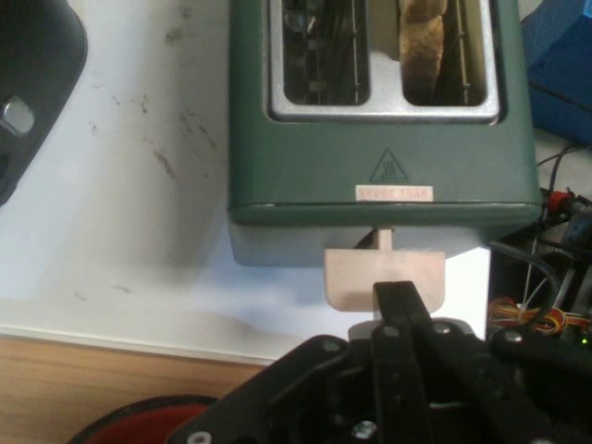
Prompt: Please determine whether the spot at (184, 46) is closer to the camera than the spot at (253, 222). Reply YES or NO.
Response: NO

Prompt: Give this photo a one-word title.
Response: Toaster

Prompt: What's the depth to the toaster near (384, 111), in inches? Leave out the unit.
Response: 8.6

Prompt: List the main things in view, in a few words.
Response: Toaster, bread, wires, white surface, black gripper

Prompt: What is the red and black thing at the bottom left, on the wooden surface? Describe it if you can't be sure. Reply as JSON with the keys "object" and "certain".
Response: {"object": "round red item with a black rim, partly out of view", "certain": false}

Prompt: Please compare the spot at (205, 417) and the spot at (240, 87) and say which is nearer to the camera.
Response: spot at (205, 417)

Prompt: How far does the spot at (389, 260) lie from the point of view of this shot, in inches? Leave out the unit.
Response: 8.8

